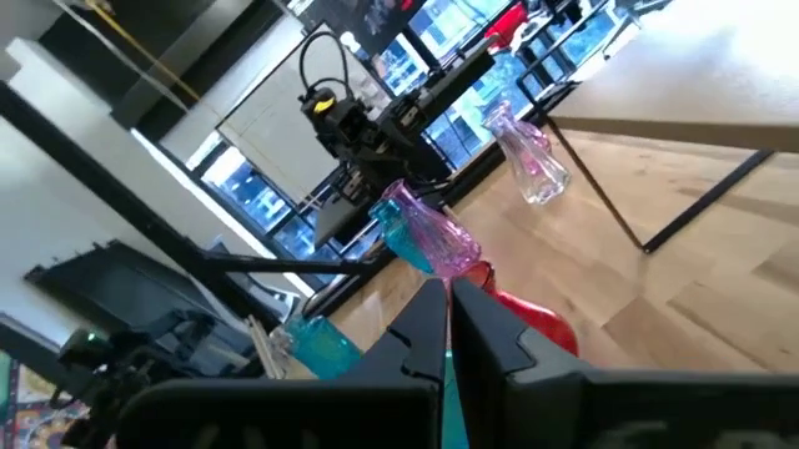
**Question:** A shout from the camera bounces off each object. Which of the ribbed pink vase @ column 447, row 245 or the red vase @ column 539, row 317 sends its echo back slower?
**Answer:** the ribbed pink vase

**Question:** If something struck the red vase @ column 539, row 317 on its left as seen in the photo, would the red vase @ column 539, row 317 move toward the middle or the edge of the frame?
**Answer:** the edge

